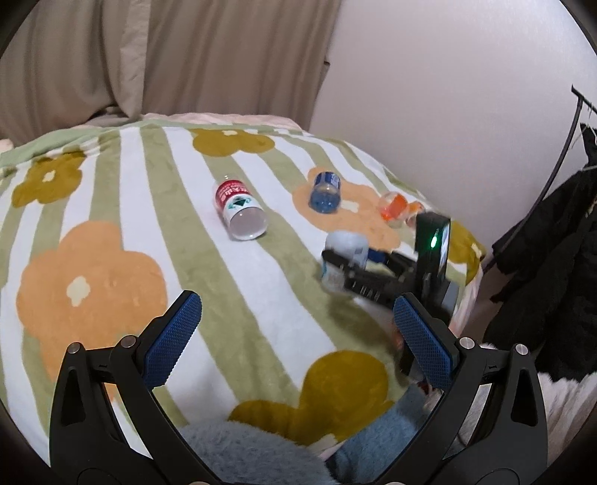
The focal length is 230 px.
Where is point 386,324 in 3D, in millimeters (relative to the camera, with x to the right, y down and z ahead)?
(133, 141, 304)

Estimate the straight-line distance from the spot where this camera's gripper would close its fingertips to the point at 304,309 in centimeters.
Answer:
18.0

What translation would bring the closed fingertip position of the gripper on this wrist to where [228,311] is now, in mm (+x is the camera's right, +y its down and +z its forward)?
(-85, 66, 131)

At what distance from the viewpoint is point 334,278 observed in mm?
301

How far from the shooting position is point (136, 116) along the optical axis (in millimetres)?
564

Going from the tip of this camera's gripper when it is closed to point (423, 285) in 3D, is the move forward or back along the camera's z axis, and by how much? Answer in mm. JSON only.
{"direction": "forward", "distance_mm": 69}

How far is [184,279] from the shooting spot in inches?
10.83

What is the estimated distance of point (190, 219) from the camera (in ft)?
1.198

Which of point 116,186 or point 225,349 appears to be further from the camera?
point 116,186

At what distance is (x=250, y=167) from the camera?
52.8cm

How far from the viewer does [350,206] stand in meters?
0.547

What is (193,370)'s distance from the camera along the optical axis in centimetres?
19.8

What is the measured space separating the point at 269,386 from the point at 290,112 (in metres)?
1.306

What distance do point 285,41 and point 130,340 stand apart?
51.93 inches

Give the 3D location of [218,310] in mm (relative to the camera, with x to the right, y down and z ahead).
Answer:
(-97, 99, 258)

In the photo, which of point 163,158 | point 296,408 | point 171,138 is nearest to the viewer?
point 296,408

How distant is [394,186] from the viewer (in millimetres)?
708

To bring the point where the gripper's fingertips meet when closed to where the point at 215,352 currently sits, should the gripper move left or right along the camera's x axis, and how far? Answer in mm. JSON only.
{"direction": "left", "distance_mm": 92}

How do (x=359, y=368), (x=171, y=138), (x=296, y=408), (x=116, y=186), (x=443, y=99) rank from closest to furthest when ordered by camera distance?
(x=296, y=408) < (x=359, y=368) < (x=116, y=186) < (x=171, y=138) < (x=443, y=99)

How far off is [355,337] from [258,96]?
118.3 centimetres

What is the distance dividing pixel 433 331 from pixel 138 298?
0.302m

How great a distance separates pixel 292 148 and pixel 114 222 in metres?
0.509

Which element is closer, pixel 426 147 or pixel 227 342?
pixel 227 342

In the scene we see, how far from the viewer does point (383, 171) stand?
0.758 m

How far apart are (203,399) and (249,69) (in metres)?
1.235

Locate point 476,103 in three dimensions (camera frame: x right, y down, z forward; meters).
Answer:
(0.672, -0.475, 0.566)
